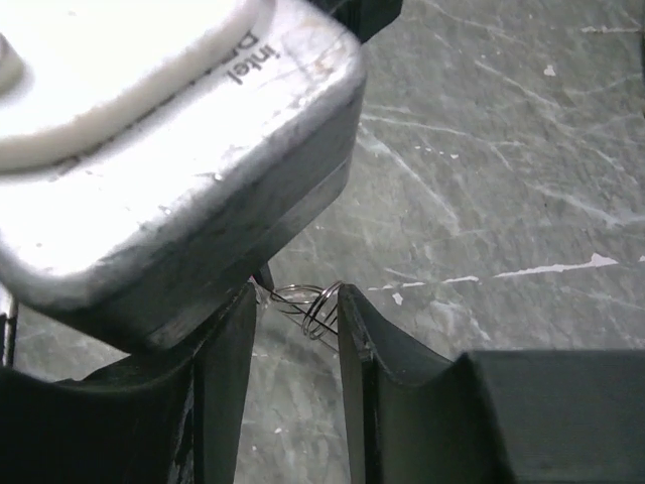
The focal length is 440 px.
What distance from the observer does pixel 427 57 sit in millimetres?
385

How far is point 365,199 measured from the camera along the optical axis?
1.092 ft

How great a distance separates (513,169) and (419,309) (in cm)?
14.4

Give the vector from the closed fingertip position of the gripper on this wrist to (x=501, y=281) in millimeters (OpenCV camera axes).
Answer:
(140, 11, 174)

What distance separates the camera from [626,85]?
39.8 cm

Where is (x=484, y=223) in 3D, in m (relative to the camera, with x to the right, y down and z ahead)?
(0.124, -0.014, 0.337)

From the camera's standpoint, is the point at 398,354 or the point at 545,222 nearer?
the point at 398,354

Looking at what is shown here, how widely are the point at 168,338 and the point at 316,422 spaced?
210 mm

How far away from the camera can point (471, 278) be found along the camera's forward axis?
32.1 centimetres

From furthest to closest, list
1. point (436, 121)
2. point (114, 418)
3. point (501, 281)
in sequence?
point (436, 121), point (501, 281), point (114, 418)

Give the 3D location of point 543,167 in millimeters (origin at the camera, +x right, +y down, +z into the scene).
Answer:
(181, -61, 360)

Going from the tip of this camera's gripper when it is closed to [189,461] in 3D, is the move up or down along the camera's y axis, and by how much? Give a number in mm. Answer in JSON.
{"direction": "down", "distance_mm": 17}

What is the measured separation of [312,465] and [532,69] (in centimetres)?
37.3

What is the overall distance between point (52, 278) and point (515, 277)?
12.65 inches

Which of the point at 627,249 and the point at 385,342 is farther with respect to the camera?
the point at 627,249

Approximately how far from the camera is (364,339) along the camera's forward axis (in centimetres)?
9.5

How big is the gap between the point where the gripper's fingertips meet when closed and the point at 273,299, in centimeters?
15.3

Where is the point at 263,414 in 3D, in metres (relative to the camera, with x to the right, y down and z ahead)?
(-0.037, 0.109, 0.276)

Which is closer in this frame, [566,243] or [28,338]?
[28,338]

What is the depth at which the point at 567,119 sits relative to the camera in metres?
0.38

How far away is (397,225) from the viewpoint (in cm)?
32.9

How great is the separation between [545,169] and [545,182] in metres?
0.01

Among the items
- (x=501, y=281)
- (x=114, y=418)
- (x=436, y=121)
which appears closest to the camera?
(x=114, y=418)

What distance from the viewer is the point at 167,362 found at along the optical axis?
0.09 meters

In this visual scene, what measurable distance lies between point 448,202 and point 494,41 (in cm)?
17.4

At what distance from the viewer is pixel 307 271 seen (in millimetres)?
310

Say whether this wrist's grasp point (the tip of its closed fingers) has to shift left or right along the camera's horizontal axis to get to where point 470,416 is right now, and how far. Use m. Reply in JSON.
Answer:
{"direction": "right", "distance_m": 0.020}
